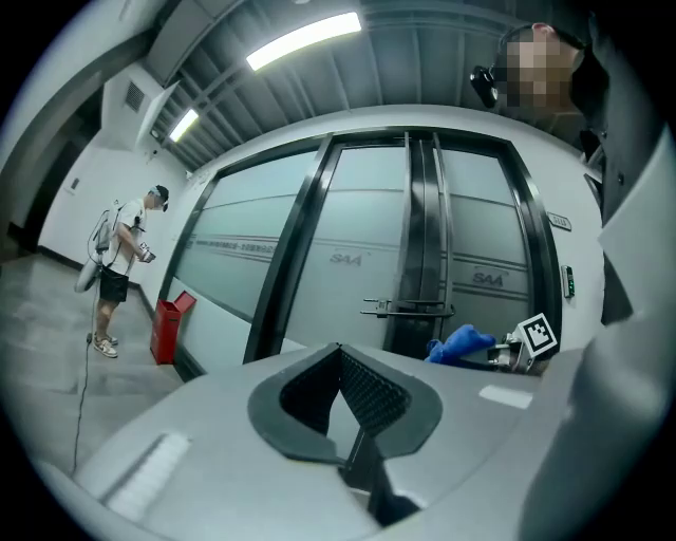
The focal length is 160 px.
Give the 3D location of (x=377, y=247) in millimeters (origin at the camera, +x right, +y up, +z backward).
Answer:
(238, 132, -945)

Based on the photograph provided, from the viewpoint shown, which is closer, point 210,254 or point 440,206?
point 440,206

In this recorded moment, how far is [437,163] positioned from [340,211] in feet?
2.904

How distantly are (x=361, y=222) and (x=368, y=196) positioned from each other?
236mm

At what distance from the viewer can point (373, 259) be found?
93.2 cm

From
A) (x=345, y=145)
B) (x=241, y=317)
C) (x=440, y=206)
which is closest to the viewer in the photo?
(x=440, y=206)

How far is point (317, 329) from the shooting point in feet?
2.939

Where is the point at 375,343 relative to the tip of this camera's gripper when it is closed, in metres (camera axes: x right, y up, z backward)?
(0.187, -0.338, -0.671)

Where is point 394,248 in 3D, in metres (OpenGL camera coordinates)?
(0.334, 0.123, -0.913)

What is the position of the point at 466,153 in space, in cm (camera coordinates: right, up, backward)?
(111.3, 100.9, -97.8)

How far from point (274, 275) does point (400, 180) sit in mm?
1136

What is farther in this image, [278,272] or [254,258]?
[254,258]

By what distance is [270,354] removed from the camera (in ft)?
2.988

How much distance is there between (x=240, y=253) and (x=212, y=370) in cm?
107.8

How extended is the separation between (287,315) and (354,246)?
610 mm

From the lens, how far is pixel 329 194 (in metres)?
1.200

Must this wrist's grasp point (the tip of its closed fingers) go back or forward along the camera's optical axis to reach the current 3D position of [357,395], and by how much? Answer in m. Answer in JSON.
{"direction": "back", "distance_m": 0.024}

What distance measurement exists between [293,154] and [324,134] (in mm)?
474

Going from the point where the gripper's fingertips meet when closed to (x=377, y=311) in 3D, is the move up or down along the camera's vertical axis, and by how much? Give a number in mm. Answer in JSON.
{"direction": "down", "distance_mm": 152}

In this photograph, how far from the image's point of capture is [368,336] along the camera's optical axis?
2.638ft

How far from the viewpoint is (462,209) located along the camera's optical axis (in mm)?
857

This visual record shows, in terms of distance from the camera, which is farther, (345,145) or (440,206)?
(345,145)

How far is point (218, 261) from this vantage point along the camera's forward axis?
142.9 cm

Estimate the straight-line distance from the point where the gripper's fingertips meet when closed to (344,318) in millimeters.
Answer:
793

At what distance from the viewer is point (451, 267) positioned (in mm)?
728

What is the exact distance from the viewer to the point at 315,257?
3.449ft

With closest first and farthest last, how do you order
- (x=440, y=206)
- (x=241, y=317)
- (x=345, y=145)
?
(x=440, y=206), (x=241, y=317), (x=345, y=145)
